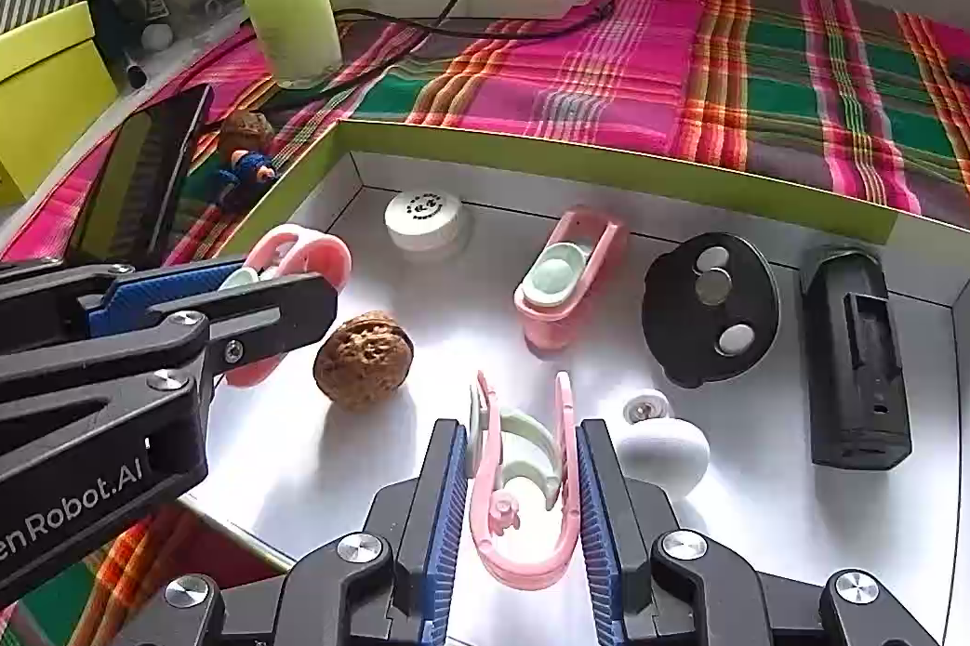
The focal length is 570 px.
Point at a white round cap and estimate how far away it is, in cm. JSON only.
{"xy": [427, 222], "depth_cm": 18.7}
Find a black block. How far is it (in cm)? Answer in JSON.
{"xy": [857, 360], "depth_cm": 12.9}
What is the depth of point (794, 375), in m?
0.154
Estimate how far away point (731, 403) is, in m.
0.152
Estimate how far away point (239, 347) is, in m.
0.112
